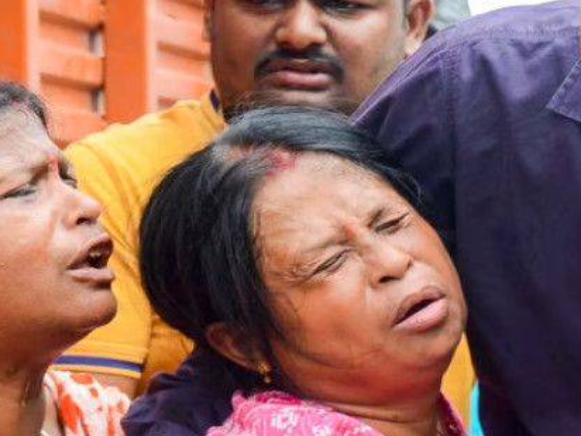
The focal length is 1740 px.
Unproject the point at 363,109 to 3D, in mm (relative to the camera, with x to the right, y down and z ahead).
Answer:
(106, -158, 2539)

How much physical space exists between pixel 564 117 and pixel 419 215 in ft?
0.76

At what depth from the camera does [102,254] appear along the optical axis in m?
2.32

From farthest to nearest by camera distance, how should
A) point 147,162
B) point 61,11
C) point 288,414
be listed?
point 61,11 > point 147,162 > point 288,414

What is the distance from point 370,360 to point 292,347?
10 centimetres

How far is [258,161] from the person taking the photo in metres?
2.29

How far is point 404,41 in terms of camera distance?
3518 mm

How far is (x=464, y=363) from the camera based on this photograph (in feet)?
9.95

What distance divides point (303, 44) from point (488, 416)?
1045 mm

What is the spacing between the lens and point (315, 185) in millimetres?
2247

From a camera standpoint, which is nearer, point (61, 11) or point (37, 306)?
point (37, 306)

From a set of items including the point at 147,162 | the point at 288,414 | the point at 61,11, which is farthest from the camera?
the point at 61,11

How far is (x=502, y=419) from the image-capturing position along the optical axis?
2455mm

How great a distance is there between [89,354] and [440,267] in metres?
0.84

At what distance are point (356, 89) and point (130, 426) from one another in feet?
3.57

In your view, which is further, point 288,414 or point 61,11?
point 61,11

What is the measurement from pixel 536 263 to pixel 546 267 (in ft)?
0.06

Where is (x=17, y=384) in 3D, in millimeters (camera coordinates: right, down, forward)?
(-362, 221, 2337)

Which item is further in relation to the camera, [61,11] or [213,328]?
[61,11]

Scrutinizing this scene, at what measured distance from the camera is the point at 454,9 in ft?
25.2

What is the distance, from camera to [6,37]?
4497 millimetres

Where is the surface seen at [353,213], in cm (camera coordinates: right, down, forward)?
(8, -1, 221)

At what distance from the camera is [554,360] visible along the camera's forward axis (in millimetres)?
2288
